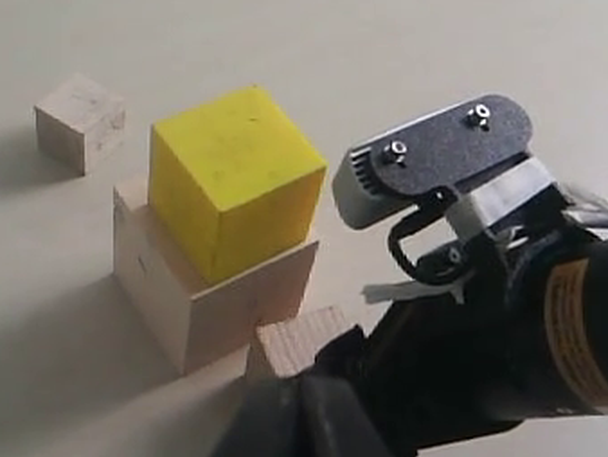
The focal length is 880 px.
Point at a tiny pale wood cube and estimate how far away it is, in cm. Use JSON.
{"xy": [81, 114], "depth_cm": 54.4}
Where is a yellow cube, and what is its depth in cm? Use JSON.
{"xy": [234, 171], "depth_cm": 40.3}
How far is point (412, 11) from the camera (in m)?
0.72
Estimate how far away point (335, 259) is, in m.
0.55
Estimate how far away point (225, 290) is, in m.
0.44
